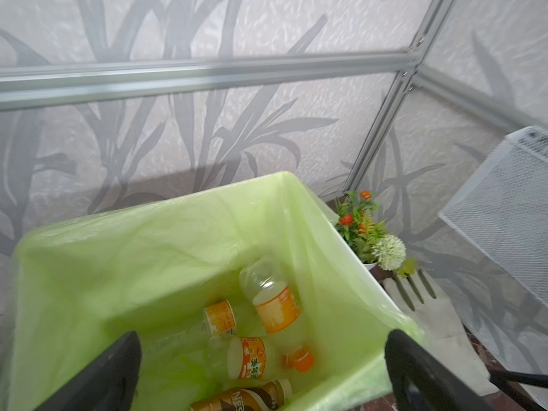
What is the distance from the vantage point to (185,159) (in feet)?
1.485

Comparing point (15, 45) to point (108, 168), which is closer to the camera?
point (15, 45)

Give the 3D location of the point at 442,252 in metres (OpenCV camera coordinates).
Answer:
(0.431, 0.113, 0.658)

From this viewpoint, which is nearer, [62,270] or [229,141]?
[62,270]

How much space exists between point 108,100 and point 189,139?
131mm

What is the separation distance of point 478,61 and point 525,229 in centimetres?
31.6

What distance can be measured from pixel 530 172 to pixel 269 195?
1.599ft

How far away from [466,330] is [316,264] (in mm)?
508

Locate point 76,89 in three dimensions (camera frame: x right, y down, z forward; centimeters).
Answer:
(-22.9, -12.5, 27.5)

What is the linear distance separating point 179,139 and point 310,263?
29.1 centimetres

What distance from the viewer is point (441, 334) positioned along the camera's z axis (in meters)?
0.552

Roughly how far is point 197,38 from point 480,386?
75.8 cm

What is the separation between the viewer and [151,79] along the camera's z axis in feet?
1.030

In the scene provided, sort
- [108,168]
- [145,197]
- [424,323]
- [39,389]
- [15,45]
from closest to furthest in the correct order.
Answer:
[39,389] < [15,45] < [108,168] < [145,197] < [424,323]

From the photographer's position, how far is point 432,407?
7.2 centimetres

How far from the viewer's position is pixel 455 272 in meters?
0.644

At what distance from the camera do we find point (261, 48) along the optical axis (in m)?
0.390

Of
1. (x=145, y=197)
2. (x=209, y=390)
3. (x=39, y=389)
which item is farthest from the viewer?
(x=145, y=197)

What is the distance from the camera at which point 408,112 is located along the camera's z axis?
2.059 feet

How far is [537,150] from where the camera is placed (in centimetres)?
43.1

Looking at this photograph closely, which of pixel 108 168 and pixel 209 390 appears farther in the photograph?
pixel 209 390

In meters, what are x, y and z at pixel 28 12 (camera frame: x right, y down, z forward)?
(-0.248, -0.182, 0.238)

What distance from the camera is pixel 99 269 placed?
0.268 metres
